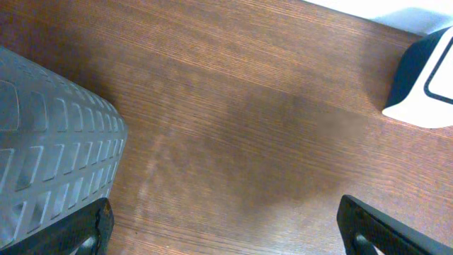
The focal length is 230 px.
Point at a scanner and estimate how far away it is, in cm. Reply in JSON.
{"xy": [425, 78], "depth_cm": 29.6}
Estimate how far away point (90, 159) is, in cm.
22.5
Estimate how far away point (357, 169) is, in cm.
36.2
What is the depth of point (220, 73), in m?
0.360
